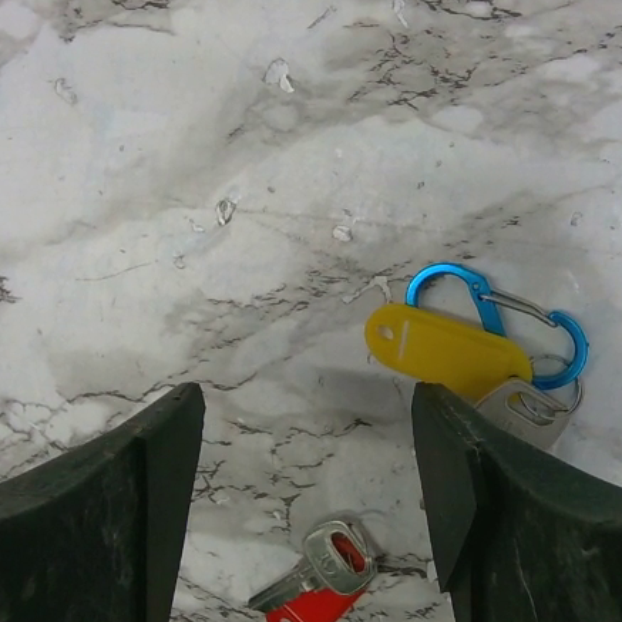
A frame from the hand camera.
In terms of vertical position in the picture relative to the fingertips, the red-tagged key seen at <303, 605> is further down.
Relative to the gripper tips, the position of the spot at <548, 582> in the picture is lower.
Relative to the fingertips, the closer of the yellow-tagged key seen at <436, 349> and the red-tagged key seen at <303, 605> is the yellow-tagged key.
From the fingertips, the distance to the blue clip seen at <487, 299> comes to 0.06 metres.
